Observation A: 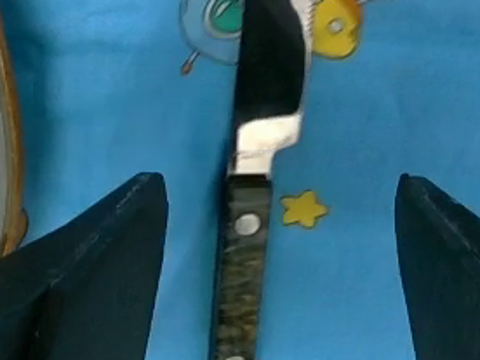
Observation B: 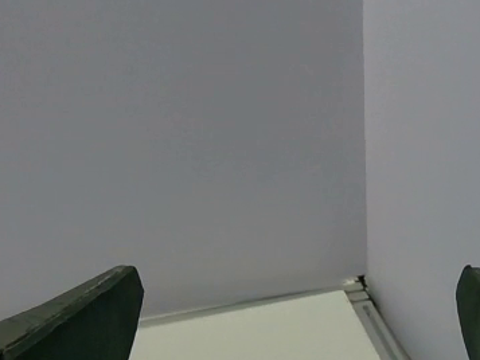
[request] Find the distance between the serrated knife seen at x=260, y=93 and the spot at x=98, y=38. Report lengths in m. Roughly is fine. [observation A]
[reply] 0.04 m
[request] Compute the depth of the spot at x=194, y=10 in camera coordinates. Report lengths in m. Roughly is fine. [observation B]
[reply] 0.76 m
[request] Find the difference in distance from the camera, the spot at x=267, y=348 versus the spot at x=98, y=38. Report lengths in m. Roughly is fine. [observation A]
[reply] 0.05 m
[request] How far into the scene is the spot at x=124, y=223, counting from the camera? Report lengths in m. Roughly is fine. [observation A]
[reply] 0.11 m
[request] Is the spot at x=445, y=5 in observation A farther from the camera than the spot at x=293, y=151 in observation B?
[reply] no
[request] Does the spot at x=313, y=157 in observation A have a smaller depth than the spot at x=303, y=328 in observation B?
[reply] yes
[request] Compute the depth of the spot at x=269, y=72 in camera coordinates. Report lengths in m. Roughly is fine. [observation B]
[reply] 0.81 m
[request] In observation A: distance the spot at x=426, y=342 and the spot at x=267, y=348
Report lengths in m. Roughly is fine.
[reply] 0.09 m
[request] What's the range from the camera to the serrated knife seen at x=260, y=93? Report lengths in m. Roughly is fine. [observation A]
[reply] 0.15 m
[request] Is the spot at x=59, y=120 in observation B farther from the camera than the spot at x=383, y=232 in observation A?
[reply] yes
